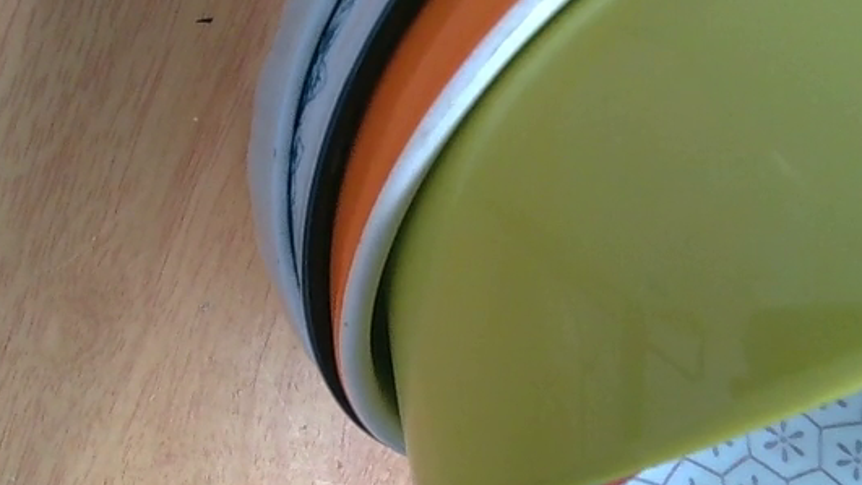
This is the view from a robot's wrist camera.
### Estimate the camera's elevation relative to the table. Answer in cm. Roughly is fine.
18

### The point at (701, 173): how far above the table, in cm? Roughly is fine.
13

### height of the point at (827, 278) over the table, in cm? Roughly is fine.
14

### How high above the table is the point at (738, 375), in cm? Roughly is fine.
14

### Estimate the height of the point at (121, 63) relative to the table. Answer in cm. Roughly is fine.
0

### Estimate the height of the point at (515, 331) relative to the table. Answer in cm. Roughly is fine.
11

